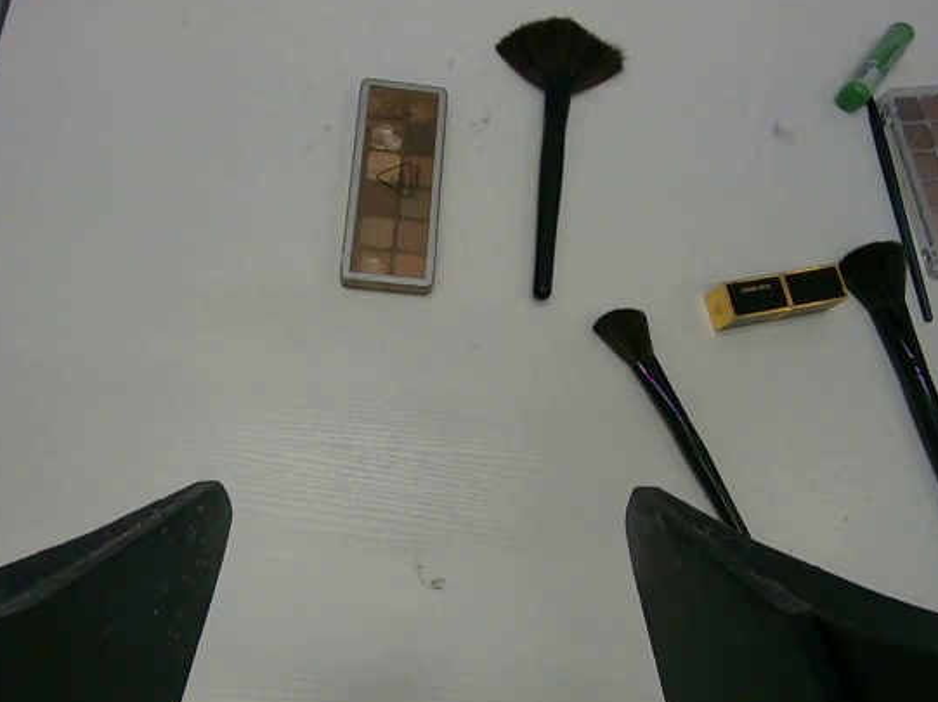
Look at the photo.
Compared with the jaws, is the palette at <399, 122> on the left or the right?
left
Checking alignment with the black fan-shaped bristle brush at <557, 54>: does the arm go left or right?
right
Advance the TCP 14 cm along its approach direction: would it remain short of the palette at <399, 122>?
yes
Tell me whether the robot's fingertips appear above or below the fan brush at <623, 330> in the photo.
below
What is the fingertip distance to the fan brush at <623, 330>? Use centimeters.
26 cm
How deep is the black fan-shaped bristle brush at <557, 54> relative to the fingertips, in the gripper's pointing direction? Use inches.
14 in
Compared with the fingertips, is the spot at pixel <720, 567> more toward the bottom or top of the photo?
bottom
